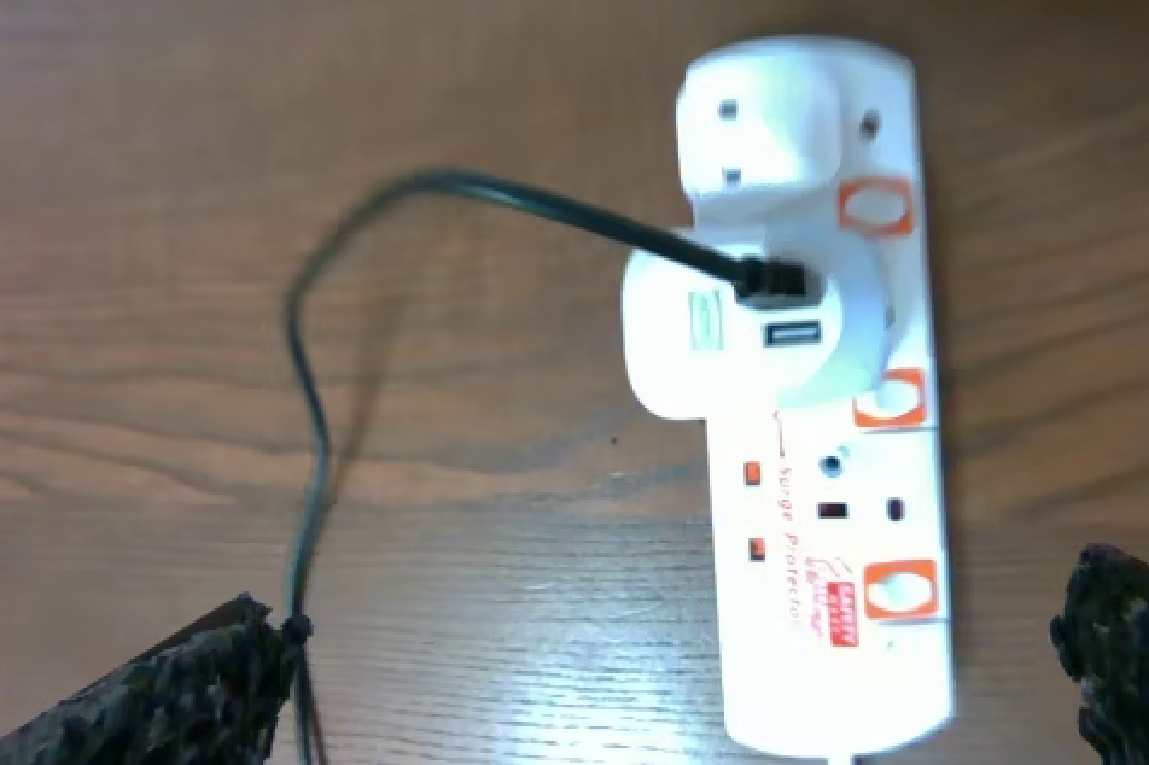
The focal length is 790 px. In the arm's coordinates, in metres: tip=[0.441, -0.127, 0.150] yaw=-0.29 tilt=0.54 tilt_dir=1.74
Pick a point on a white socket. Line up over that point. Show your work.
White socket: at (826, 481)
Going straight down, the gripper lands at: (765, 497)
Gap right in the picture ≈ 0.017 m
Gap up in the picture ≈ 0.005 m
Picture right, in the arm's axes = (cos(yaw), sin(yaw)) = (cos(-0.29), sin(-0.29)) = (0.958, -0.286)
Picture up, in the arm's axes = (-sin(yaw), cos(yaw)) = (0.286, 0.958)
Move = gap right × picture right + gap up × picture up = 0.017 × (0.958, -0.286) + 0.005 × (0.286, 0.958) = (0.018, 0.000) m
New position = tip + move = (0.441, -0.127) + (0.018, 0.000) = (0.459, -0.127) m
Distance to move = √(0.018² + 0.000²) = 0.018 m
Lined up before the move (within 0.02 m)? 0.018 < 0.02, so yes
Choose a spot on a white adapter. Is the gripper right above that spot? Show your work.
White adapter: at (756, 322)
Going straight down, the gripper lands at: (765, 497)
Gap right in the picture ≈ 0.002 m
Gap up in the picture ≈ 0.047 m
Picture right, in the arm's axes = (cos(yaw), sin(yaw)) = (cos(-0.29), sin(-0.29)) = (0.958, -0.286)
Picture up, in the arm's axes = (-sin(yaw), cos(yaw)) = (0.286, 0.958)
Move = gap right × picture right + gap up × picture up = 0.002 × (0.958, -0.286) + 0.047 × (0.286, 0.958) = (0.015, 0.044) m
New position = tip + move = (0.441, -0.127) + (0.015, 0.044) = (0.456, -0.083) m
Distance to move = √(0.015² + 0.044²) = 0.046 m
Lined up (within 0.02 m)? 0.046 ≥ 0.02, so no
